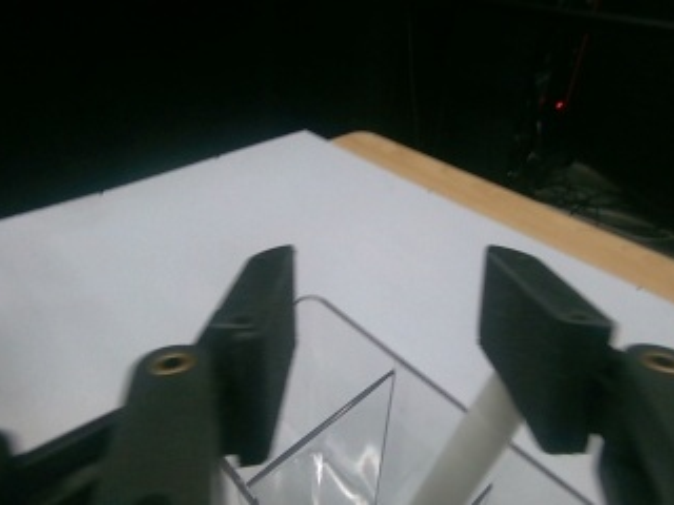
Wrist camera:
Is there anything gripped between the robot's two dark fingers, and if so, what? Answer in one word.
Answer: Nothing
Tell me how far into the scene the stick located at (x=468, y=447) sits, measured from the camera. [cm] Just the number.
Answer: 10.0
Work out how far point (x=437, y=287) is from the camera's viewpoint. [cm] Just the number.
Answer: 34.3
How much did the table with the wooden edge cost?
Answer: I can't tell the table's price from a photo.
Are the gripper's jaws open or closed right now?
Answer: They are open.
